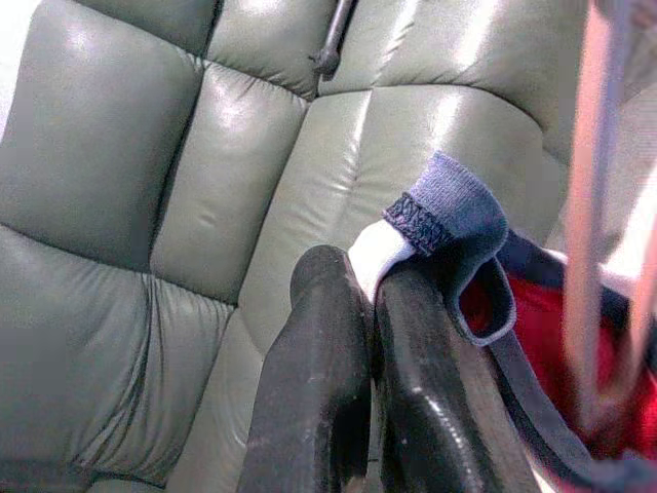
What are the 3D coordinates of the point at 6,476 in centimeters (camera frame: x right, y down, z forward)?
(-74.8, 53.0, 94.7)

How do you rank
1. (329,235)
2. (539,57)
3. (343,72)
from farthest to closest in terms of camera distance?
1. (343,72)
2. (329,235)
3. (539,57)

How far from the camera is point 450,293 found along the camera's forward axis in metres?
0.081

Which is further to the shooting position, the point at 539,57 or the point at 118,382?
the point at 118,382

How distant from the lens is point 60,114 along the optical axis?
2.809ft

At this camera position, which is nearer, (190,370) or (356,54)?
(356,54)

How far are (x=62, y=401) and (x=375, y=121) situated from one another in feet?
2.956

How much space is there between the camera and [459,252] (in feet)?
0.263

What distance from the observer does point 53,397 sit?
90.5 centimetres

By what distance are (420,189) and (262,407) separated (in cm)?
4.8

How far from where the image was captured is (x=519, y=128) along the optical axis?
0.552 m

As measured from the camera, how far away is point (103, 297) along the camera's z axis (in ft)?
3.054

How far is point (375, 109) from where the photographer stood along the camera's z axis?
689 millimetres

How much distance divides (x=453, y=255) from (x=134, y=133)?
96.3 cm

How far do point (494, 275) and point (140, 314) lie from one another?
3.281 feet

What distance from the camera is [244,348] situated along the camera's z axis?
0.852 meters

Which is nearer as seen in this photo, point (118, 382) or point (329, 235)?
point (329, 235)

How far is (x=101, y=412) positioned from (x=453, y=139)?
3.093 feet

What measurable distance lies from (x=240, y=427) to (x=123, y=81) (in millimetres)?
752

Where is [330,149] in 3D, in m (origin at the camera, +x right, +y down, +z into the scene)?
(-0.001, -0.183, 0.774)

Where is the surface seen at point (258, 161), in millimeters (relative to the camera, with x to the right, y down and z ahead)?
(-162, -189, 916)

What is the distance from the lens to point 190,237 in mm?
946

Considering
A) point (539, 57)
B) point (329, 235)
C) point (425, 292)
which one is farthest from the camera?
point (329, 235)
